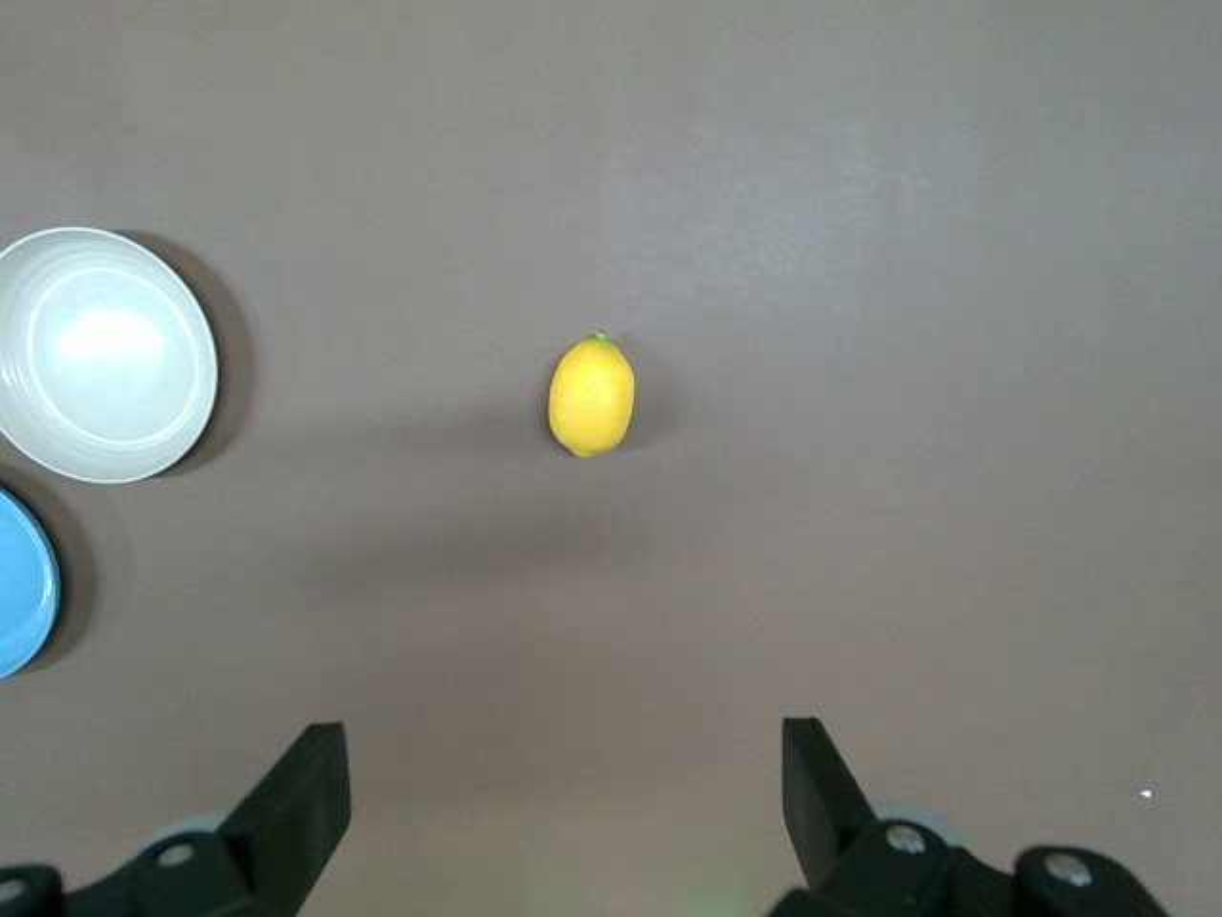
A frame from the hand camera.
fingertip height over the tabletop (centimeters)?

43.2 cm

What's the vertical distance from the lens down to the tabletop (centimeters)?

58.0 cm

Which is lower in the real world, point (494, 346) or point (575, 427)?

Point (494, 346)

